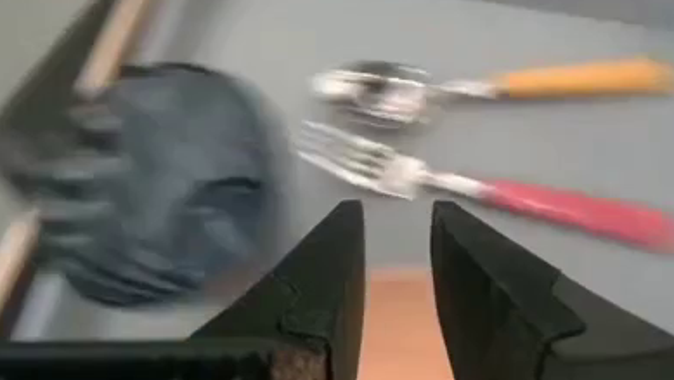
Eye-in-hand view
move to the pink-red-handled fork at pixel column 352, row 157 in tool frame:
8 mm left; 81 mm down; 225 mm forward
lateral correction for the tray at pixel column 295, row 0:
Left
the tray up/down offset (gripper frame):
1 mm up
